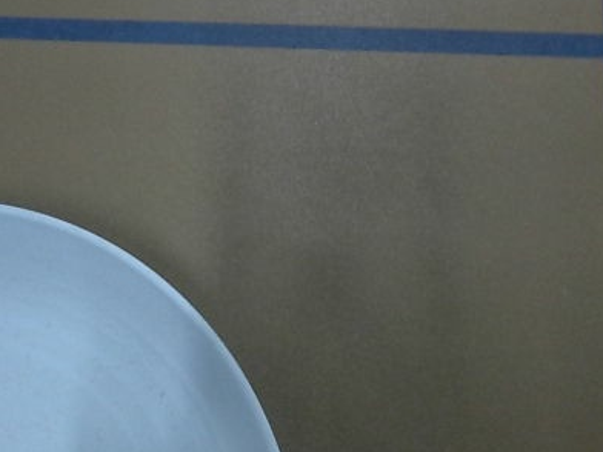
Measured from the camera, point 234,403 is 0.198 metres away.
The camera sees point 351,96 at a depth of 0.261 metres.
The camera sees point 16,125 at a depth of 0.257 metres.
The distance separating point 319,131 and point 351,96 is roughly 0.018 metres.
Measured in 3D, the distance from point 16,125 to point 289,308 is 0.122 metres.
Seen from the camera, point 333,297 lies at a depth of 0.235 metres.
